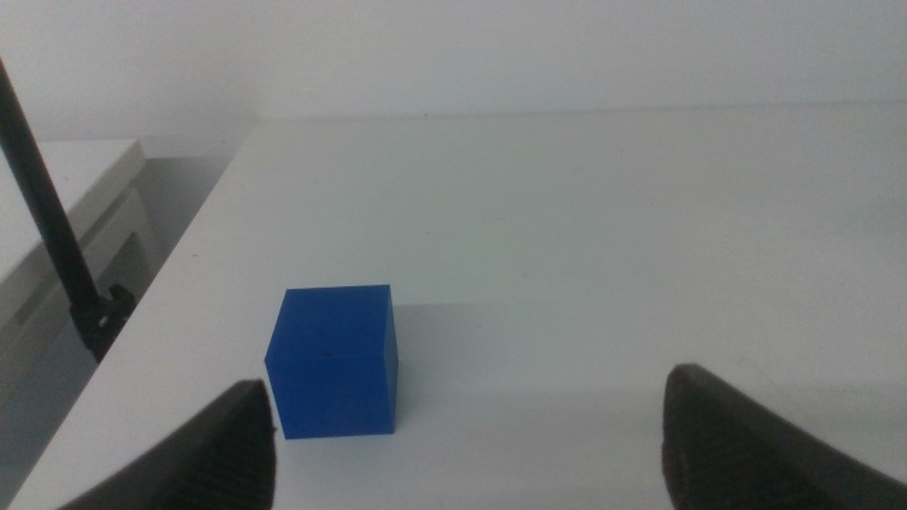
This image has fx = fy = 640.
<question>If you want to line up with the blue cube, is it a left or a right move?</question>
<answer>Left</answer>
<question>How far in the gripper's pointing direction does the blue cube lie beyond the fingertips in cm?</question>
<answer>13.4 centimetres</answer>
